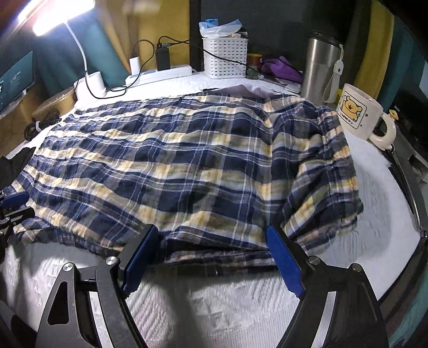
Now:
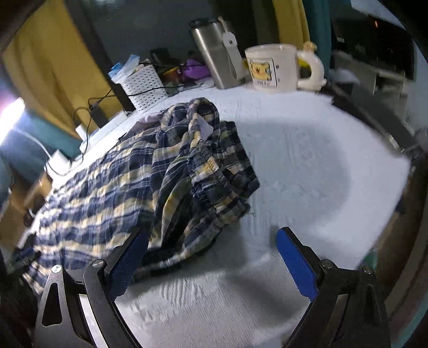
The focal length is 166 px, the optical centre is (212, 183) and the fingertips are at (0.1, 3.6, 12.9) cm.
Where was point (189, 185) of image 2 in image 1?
[328, 193]
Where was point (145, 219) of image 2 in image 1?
[258, 208]
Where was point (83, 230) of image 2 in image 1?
[122, 174]
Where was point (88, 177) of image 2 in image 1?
[147, 112]
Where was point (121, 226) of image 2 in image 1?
[215, 200]
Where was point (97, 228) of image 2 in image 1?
[155, 182]
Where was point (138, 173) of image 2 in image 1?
[243, 141]
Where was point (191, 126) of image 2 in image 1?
[335, 135]
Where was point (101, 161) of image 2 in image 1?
[173, 103]
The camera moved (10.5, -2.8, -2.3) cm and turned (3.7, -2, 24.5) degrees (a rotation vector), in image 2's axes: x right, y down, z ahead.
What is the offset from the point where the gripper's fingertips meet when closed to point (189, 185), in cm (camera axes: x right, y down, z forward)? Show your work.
Match in image 1: (328, 193)
Lens distortion: too large to triangulate
Depth ~ 12.2 cm
Right of the camera = (x - centre x) * depth / focal length = (189 - 212) * 12.2 / 166 = -1.7 cm
Down from the camera = (y - centre y) * depth / focal length = (185 - 183) * 12.2 / 166 = 0.1 cm
From the fingertips = (right, down, depth) - fingertips = (-1.7, 0.1, 12.2) - (0.1, 3.6, 12.9) = (-1.8, -3.5, -0.7) cm
Between the fingers? no
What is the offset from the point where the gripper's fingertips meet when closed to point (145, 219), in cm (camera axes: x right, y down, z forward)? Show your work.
Match in image 1: (258, 208)
Lens distortion: small
Without the rotation = (258, 208) rotated by (-3.7, 2, -24.5) degrees = (273, 196)
Parallax in x = 273 - 145 = 128 px
Pixels from centre = 273 - 212 = 61 px
Depth = (focal length * move right - pixels from centre * move ahead) / parallax = (166 * 10.5 - 61 * (-2.3)) / 128 = (1743 - (-140.3)) / 128 = 1883.3 / 128 = 14.7 cm
Right of the camera ~ -6.5 cm
Down from the camera ~ 3.5 cm
From the fingertips = (right, down, depth) - fingertips = (-6.5, 3.5, 14.7) - (0.1, 3.6, 12.9) = (-6.6, -0.1, 1.8) cm
Between the fingers? no
